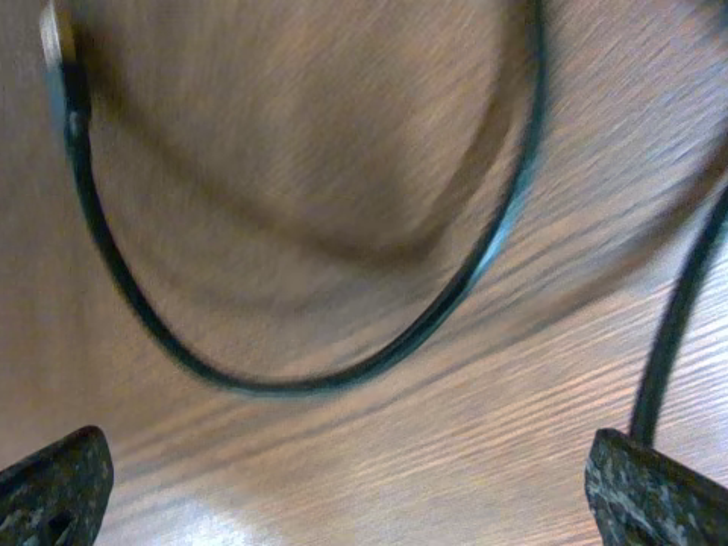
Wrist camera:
I'm trying to figure out how much farther back the surface at column 199, row 310 is than the surface at column 704, row 364. Any idea? Answer in m.
Answer: 0.037
camera to the surface at column 554, row 342 distance pls
Answer in m.
Answer: 0.143
What's the distance to the surface at column 378, row 125 from the camera position? Answer in m.
Answer: 0.134
From the camera's viewpoint, is the surface at column 229, row 360 closer in than the surface at column 431, row 210?
Answer: No.
Depth of the surface at column 660, row 422 from the viewer? Answer in m.
Answer: 0.143
